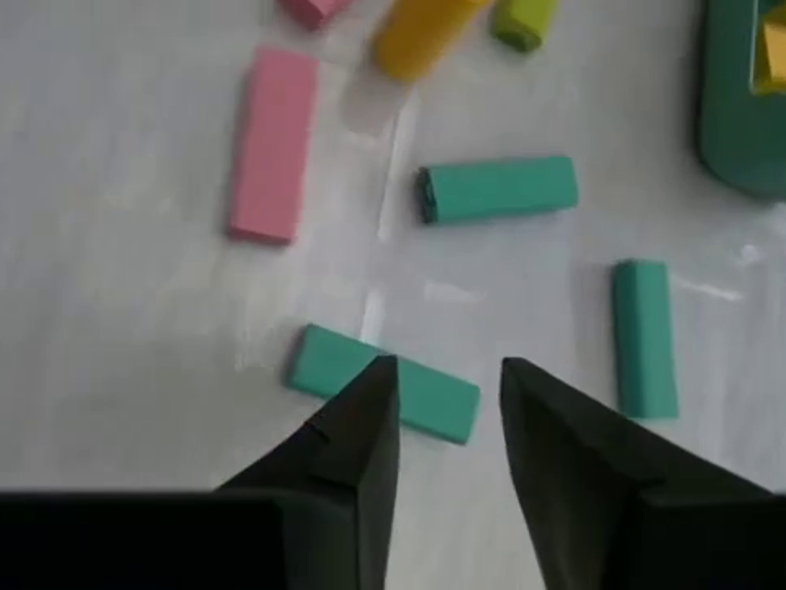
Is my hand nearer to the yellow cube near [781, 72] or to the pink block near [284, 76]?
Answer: pink block
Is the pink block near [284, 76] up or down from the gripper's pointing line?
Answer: up
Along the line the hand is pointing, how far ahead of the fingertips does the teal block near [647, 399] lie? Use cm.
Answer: 11.6
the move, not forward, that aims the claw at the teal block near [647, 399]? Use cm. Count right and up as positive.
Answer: (+10.7, -7.4)
